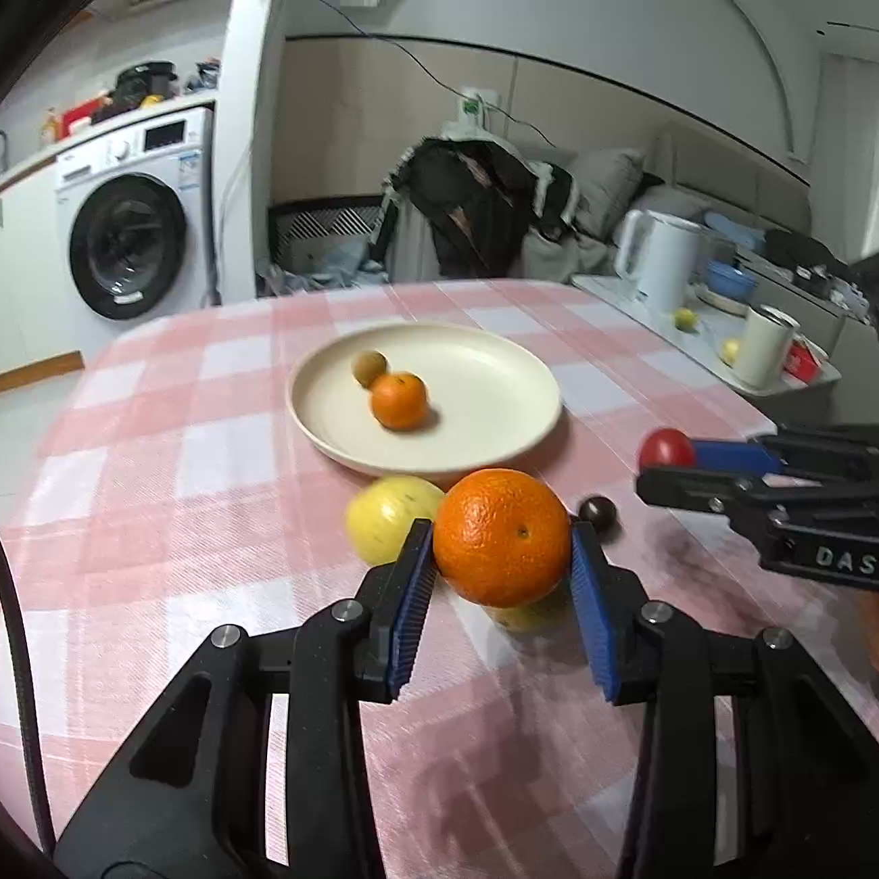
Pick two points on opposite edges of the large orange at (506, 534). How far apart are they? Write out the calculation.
Actual size ≈ 3.8 cm
Edges: (470, 601), (536, 479)
Size in pixels = √((536 - 470)² + (601 - 479)²) = 139 px
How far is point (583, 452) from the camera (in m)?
0.291
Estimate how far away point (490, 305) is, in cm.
50.0
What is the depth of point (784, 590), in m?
0.200
